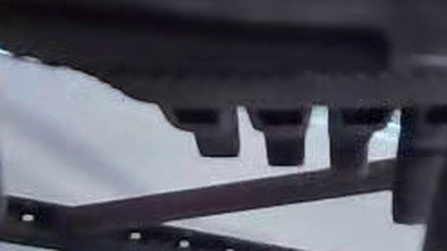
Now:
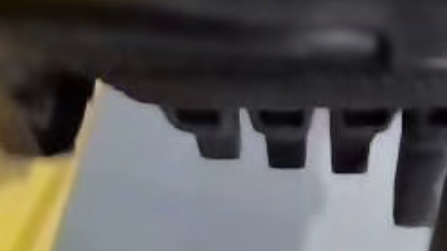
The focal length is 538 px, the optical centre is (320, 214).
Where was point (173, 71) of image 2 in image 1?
on the gripper
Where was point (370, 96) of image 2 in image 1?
on the gripper
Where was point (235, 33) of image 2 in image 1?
on the gripper
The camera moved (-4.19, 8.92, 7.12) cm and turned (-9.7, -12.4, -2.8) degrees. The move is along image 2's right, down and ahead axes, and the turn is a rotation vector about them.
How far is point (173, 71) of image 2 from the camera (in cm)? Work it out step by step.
Same point in image 1: it moves with the camera, so can't triangulate
Depth by eye ≈ 6.5 cm
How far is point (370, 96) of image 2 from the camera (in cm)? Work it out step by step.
Same point in image 1: it moves with the camera, so can't triangulate
Depth by eye ≈ 7.1 cm
